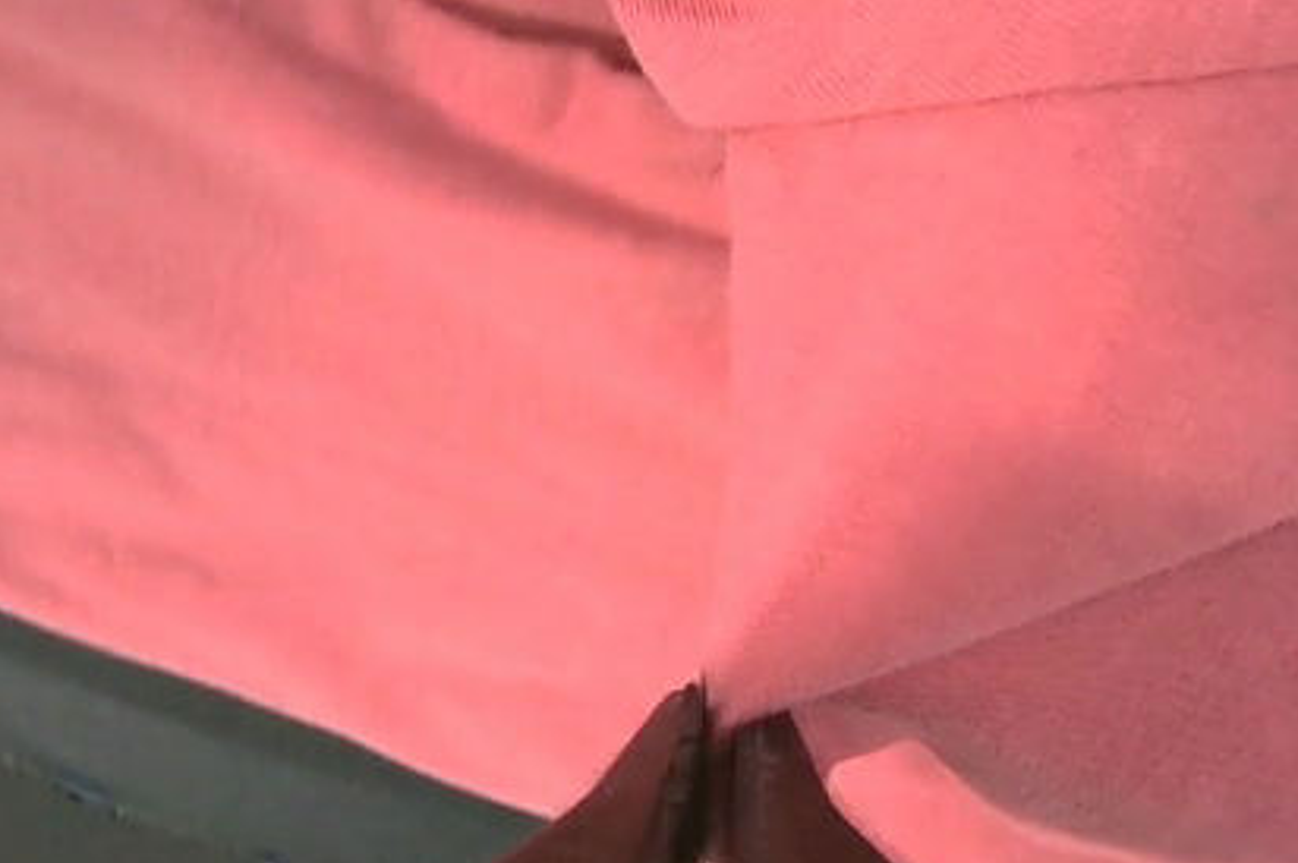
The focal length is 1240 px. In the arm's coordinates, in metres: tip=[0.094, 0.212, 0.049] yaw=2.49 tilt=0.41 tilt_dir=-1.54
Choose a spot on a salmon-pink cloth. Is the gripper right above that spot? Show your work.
Salmon-pink cloth: at (792, 593)
Where the gripper would land: (806, 560)
Offset right in the image: about 0.008 m
Offset up in the image: about 0.020 m (measured parallel to the ground, though from here the point appears below the landing spot)
Image right, in the arm's axes = (cos(yaw), sin(yaw)) = (cos(2.49), sin(2.49)) = (-0.795, 0.606)
Image up, in the arm's axes = (-sin(yaw), cos(yaw)) = (-0.606, -0.795)
Move = offset right * image right + offset up * image up = 0.008 * (-0.795, 0.606) + 0.020 * (-0.606, -0.795) = (-0.018, -0.011) m
Target = tip + move = (0.094, 0.212) + (-0.018, -0.011) = (0.076, 0.201) m
Distance to move = sqrt((-0.018)^2 + (-0.011)^2) = 0.021 m
Lined up (within 0.02 m)? 0.021 >= 0.02, so no
